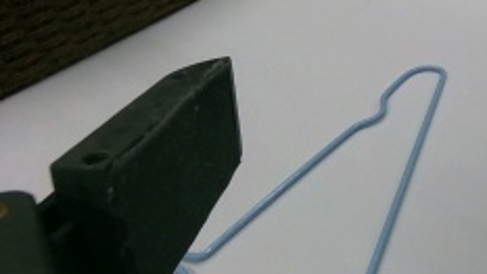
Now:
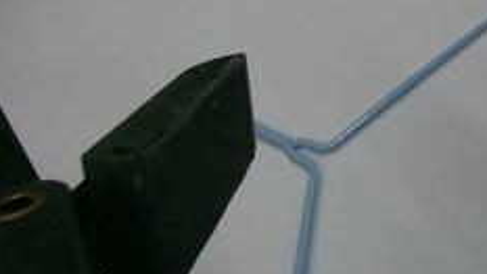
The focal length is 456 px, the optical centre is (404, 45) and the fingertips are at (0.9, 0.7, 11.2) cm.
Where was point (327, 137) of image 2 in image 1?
[203, 246]
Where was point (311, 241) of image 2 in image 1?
out of view
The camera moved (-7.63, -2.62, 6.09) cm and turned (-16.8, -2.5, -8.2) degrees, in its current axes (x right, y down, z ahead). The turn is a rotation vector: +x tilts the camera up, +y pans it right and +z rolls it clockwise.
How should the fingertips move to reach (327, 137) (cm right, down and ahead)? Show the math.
Match in image 1: (203, 246)
Lens distortion: small
With the camera's turn undone = (203, 246) rotated by (16.8, 2.5, 8.2) degrees = (224, 73)
Disparity in x = 224 - 327 = -103 px
Pixels from centre = 224 - 404 = -180 px
Depth = (focal length * move right - pixels from centre * move ahead) / disparity = (456 * (-7.63) - (-180) * 6.09) / (-103) = (-3479.28 - (-1096.2)) / (-103) = -2383.08 / (-103) = 23.1 cm
Right of the camera = (x - centre x) * depth / focal length = (327 - 404) * 23.1 / 456 = -3.9 cm
Down from the camera = (y - centre y) * depth / focal length = (137 - 45) * 23.1 / 456 = 4.7 cm
Offset = (right, down, depth) - fingertips = (-3.9, 4.7, 23.1) - (0.9, 0.7, 11.2) = (-4.8, 4.0, 11.9) cm
Would the fingertips close on that exact spot? no
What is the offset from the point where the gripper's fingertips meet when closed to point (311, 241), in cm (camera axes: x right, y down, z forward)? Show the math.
Match in image 1: out of view, so can't triangulate
Depth ≈ 19.8 cm
Right of the camera = (x - centre x) * depth / focal length = (311 - 404) * 19.8 / 456 = -4.0 cm
Down from the camera = (y - centre y) * depth / focal length = (241 - 45) * 19.8 / 456 = 8.5 cm
Offset = (right, down, depth) - fingertips = (-4.0, 8.5, 19.8) - (0.9, 0.7, 11.2) = (-4.9, 7.8, 8.6) cm
Would the fingertips close on that exact spot? no
